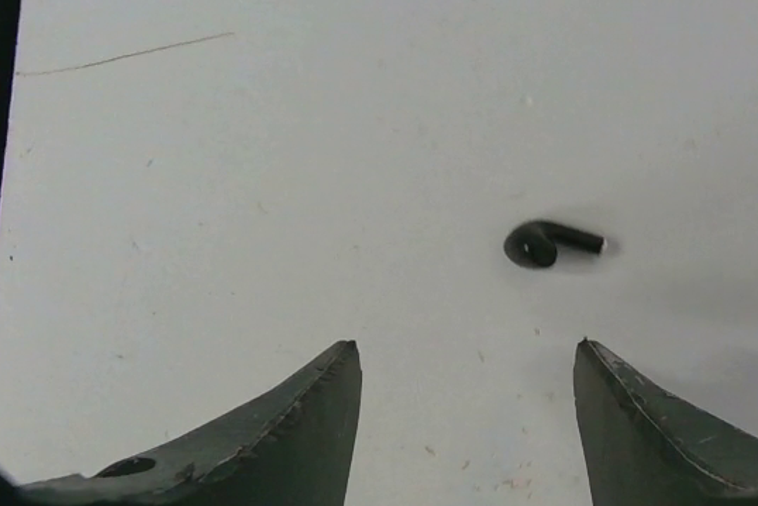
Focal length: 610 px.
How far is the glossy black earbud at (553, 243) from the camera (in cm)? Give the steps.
Actual size ~ 3.1 cm
Edge pixels: (505, 243), (603, 243)
Apparent size = 603 - 505 = 98 px
Depth = focal length * actual size / apparent size = 610 * 3.1 / 98 = 19.3 cm
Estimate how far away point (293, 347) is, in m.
0.202
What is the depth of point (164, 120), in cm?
19.9
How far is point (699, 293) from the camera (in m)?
0.192
